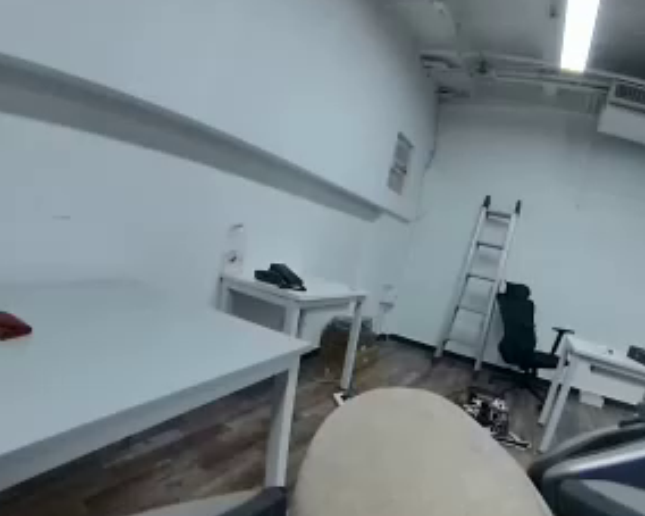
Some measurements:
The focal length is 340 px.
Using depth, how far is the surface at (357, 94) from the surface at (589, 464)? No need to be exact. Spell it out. nine feet
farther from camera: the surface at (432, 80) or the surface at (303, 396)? the surface at (432, 80)
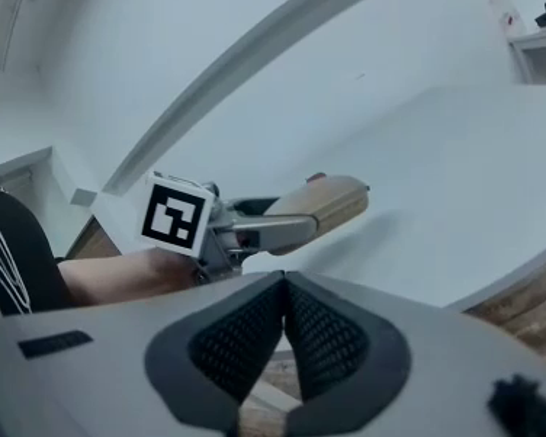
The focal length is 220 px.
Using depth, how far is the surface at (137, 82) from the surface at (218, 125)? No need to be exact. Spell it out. two feet
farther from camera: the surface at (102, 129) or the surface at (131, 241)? the surface at (131, 241)
